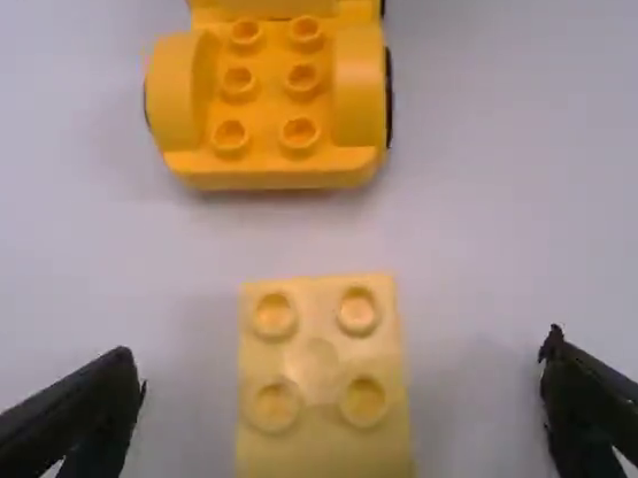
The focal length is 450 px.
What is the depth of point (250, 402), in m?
0.08
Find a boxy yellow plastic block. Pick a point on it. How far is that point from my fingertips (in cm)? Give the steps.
Where the fingertips would meet: at (340, 369), depth ~ 9.5 cm
Boxy yellow plastic block: at (322, 374), depth ~ 8.3 cm
Ahead = object depth - fingertip depth = 8.3 - 9.5 = -1.2 cm
Right of the fingertips ~ -0.3 cm
Down from the fingertips ~ -0.3 cm
Straight-line distance = sqrt(ahead**2 + right**2 + down**2) = sqrt((-1.2)**2 + (-0.3)**2 + (-0.3)**2) = 1.3 cm
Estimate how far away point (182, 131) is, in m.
0.10
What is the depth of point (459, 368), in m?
0.10
